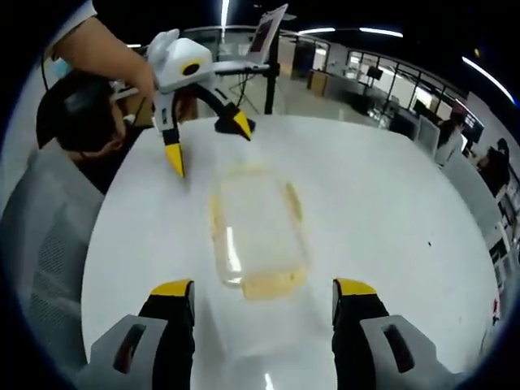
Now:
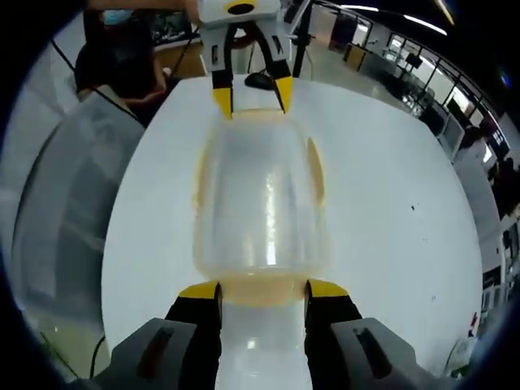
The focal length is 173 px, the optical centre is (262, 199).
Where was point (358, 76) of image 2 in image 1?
[324, 101]
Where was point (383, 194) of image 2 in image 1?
[401, 244]
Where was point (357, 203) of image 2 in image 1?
[379, 269]
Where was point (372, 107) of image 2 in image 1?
[358, 135]
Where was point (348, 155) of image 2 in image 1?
[357, 207]
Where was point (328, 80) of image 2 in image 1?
[296, 110]
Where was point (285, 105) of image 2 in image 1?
moved
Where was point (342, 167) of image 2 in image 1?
[355, 227]
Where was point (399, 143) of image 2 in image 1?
[396, 170]
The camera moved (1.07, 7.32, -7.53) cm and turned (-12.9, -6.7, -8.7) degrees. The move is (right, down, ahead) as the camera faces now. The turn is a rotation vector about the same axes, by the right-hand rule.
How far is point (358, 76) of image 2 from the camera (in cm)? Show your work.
Match in image 1: (324, 101)
Lens distortion: too large to triangulate
Depth ≈ 264.8 cm
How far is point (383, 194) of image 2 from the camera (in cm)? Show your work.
Match in image 1: (401, 244)
Lens distortion: too large to triangulate
Depth ≈ 27.3 cm
